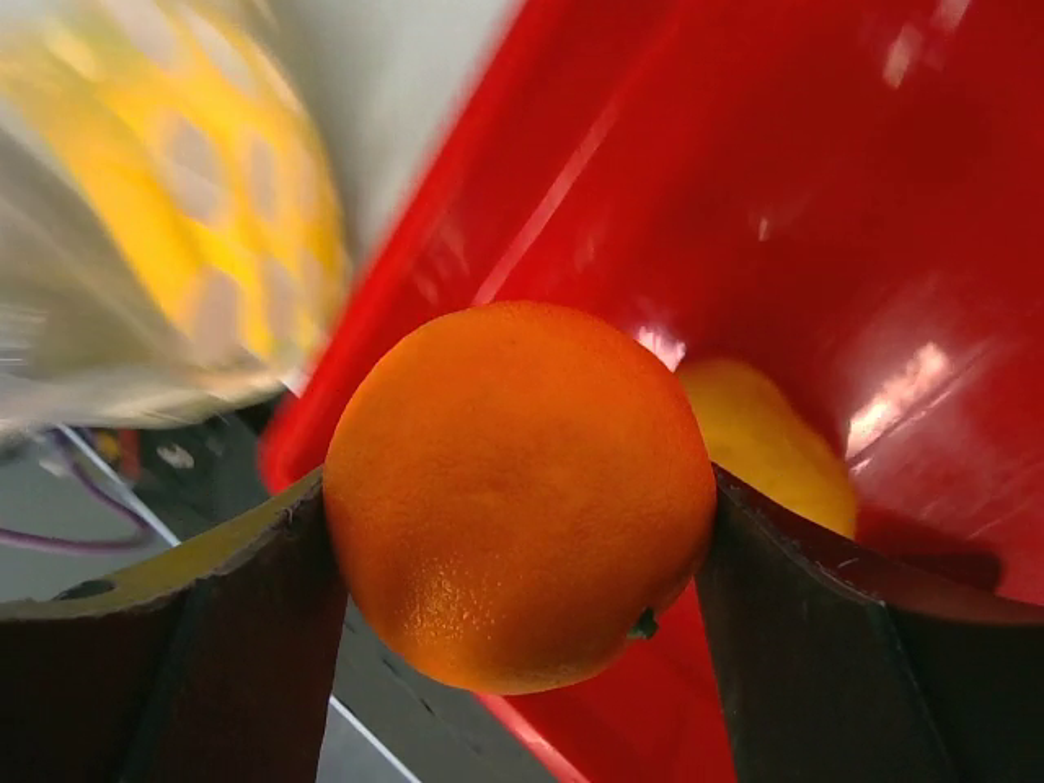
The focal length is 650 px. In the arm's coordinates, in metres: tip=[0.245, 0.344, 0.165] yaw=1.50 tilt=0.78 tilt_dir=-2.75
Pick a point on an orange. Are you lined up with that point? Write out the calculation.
Orange: at (519, 490)
Spot straight below the gripper: (519, 462)
Offset right in the picture ≈ 0.019 m
Offset up in the picture ≈ 0.011 m, after correcting for the viewing angle (in raw pixels, the point is below the landing spot)
Picture right, in the arm's axes = (cos(yaw), sin(yaw)) = (cos(1.50), sin(1.50)) = (0.071, 0.997)
Picture up, in the arm's axes = (-sin(yaw), cos(yaw)) = (-0.997, 0.071)
Move = offset right * picture right + offset up * picture up = 0.019 * (0.071, 0.997) + 0.011 * (-0.997, 0.071) = (-0.010, 0.020) m
Target = tip + move = (0.245, 0.344) + (-0.010, 0.020) = (0.235, 0.364) m
Length of the move = sqrt((-0.010)^2 + 0.020^2) = 0.022 m
Lined up (within 0.02 m)? 0.022 >= 0.02, so no
